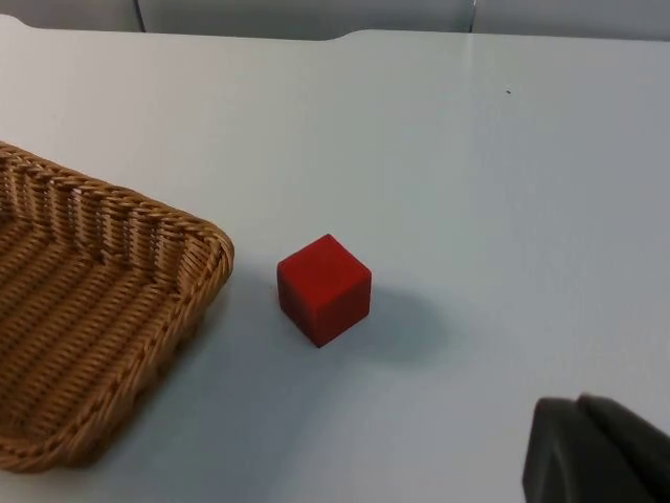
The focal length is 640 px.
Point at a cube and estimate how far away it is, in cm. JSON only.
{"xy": [325, 289], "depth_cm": 44.1}
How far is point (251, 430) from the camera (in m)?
0.43
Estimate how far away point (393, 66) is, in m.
0.72
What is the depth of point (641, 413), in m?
0.44
